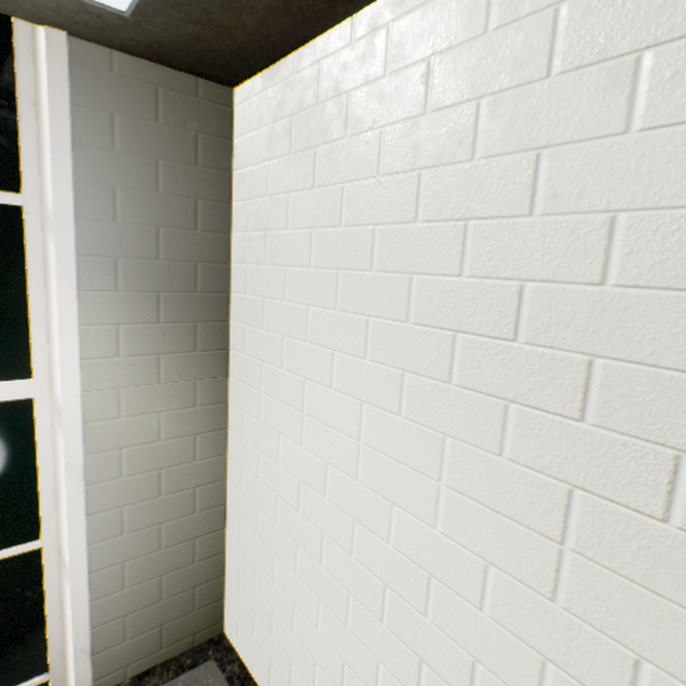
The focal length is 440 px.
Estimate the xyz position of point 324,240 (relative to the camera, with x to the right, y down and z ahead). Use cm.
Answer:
(-8, -43, 186)

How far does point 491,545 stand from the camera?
131 centimetres

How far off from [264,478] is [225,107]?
2.01 m

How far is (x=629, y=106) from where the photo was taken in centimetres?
98

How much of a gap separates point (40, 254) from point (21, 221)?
0.16 m

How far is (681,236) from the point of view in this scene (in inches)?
36.2

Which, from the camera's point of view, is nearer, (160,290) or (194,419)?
(160,290)

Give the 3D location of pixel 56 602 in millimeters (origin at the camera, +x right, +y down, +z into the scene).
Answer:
(-1568, 1417, 2411)

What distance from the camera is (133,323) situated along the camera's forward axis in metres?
2.28

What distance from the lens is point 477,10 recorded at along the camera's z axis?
1.25 meters

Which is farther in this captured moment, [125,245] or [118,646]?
[118,646]

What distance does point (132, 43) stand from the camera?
1.96 m

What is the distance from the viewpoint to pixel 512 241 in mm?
1209

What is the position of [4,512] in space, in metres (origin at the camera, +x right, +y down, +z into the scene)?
(-1.70, 0.85, 2.22)

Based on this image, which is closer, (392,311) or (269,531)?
(392,311)

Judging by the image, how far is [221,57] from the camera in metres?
2.04

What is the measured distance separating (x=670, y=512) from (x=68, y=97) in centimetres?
258

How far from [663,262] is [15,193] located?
8.21 ft

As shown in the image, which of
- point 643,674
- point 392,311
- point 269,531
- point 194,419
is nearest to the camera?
point 643,674

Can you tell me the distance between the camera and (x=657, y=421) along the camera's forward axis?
969 mm

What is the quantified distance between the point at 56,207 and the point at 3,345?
0.72 metres

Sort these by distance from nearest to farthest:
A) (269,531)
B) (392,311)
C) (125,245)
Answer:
(392,311)
(125,245)
(269,531)

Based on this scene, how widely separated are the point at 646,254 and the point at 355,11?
135 cm
